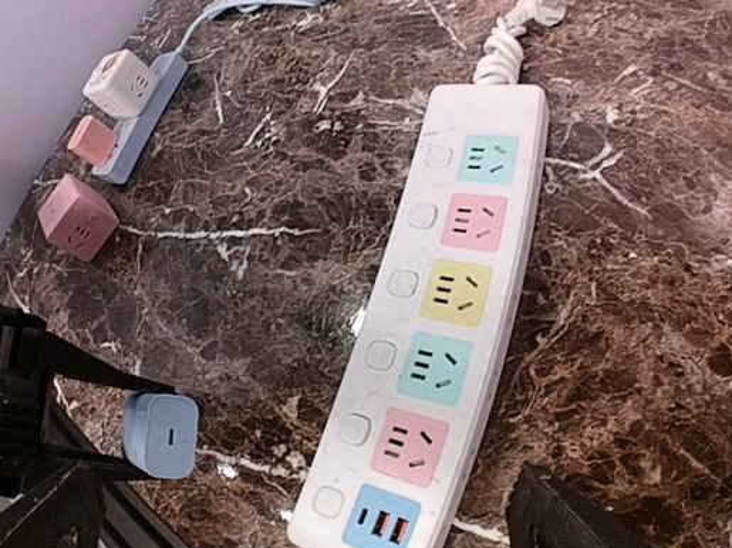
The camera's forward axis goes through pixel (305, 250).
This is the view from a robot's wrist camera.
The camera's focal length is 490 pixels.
1. Starting at the gripper's fingertips, how far do you go along each camera axis (x right, y up, z backward) to get to the white power strip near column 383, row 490? Answer in m as x, y, z.
(0.038, -0.067, -0.127)
